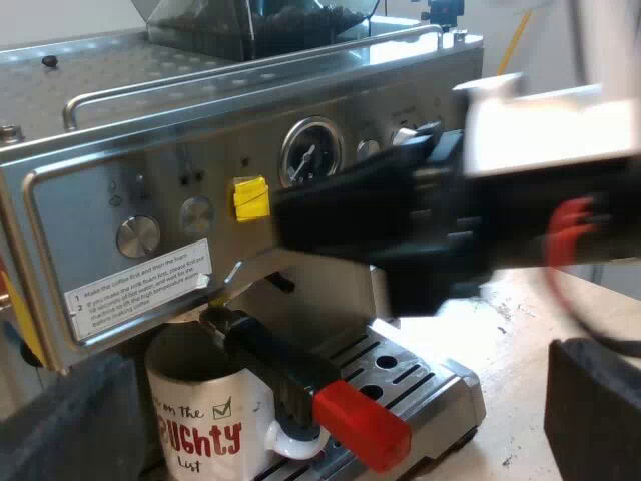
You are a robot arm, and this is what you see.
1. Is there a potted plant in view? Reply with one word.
No
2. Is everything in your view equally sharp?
No, the black part in front is blurry.
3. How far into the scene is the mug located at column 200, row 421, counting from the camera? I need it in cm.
37.9
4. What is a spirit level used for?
A spirit level is used to check whether a surface is perfectly horizontal or vertical.
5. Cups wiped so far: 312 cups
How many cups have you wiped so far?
I have wiped 312 cups so far.
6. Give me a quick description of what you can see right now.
A metal espresso machine stands on a light worktop with a printed white mug under its red-tipped handle, while a blurry black robotic part reaches in from the right.
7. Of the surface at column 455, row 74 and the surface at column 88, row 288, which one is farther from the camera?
surface at column 455, row 74
